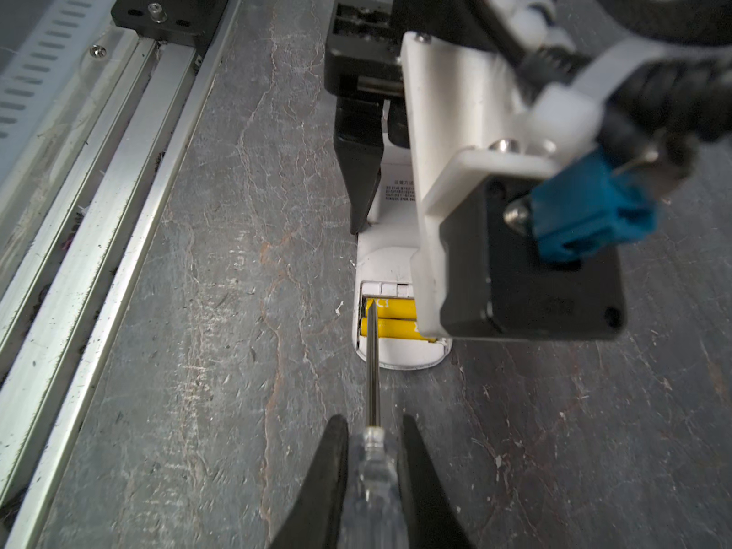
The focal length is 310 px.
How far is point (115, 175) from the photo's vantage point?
200 millimetres

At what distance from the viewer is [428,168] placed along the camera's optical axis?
88 millimetres

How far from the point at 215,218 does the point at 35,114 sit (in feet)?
0.457

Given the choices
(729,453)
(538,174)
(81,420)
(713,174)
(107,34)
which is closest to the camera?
(538,174)

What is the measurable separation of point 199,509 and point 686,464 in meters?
0.270

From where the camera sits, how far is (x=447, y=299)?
0.251 ft

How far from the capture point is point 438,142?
3.47 inches

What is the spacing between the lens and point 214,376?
16.9 centimetres

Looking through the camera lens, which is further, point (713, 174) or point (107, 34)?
point (713, 174)

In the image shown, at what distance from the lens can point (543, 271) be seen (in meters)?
0.059

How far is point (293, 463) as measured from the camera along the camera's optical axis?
0.527 ft

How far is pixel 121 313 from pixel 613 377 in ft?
0.974

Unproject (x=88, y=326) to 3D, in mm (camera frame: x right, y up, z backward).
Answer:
(-151, -26, -172)

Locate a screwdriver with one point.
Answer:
(373, 370)

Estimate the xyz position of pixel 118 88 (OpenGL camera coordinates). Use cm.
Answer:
(-17.6, 12.4, -21.9)

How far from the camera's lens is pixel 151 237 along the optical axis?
0.625 ft

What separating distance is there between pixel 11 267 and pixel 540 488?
312 mm

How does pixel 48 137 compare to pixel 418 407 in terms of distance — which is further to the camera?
pixel 48 137
